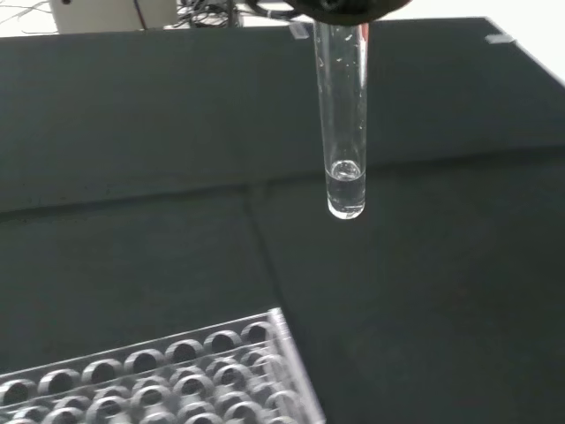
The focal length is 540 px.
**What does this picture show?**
A clear tube with a little liquid in it is held upright above a dark surface, with a clear rack full of round holes at the lower left.

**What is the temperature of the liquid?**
The photo can't show how warm or cold it is.

**Depth to the spot at pixel (x=94, y=300), please. (in inches) No need to be exact. Number only.**
17

**How far is the rack at (x=177, y=370) from me, looking through this camera? (in inches) No need to be exact. Number only.**
14

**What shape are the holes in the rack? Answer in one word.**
Round

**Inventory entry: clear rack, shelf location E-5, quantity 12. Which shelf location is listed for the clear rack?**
Shelf location E-5

**Please tell me the depth of the spot at pixel (x=131, y=241) as seen from the camera. (in inches) No need to be exact. Number only.**
19

**What's the distance from my viewpoint to the spot at pixel (x=64, y=29)? (in inches) No need to be exact. Number only.**
73

